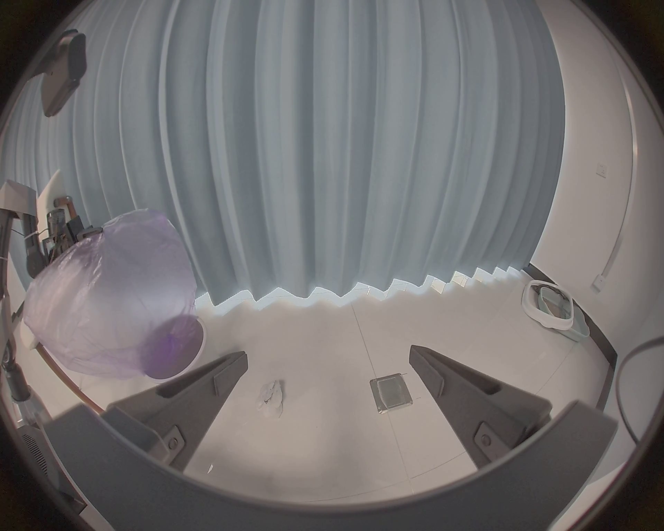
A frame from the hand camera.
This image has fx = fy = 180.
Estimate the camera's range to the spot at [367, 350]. 62.8 centimetres
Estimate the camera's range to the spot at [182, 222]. 51.5 centimetres
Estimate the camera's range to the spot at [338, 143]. 49.7 centimetres
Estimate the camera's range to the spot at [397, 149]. 51.6 centimetres
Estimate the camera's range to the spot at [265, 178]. 56.7 centimetres
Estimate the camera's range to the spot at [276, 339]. 66.2 centimetres
